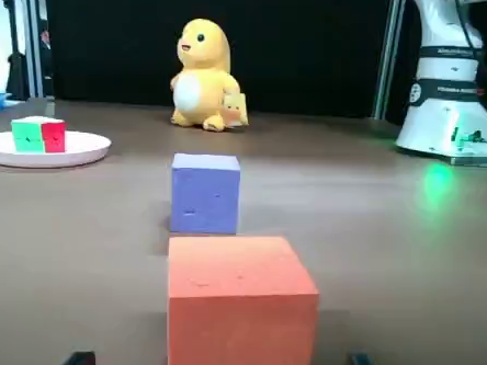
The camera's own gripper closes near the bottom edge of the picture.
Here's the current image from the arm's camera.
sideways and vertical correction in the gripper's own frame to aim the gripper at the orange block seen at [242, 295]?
right 7 mm, then up 20 mm
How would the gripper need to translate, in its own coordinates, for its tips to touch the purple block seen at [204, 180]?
left 32 mm, then up 59 mm, then forward 225 mm
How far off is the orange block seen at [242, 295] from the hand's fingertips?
roughly 25 mm
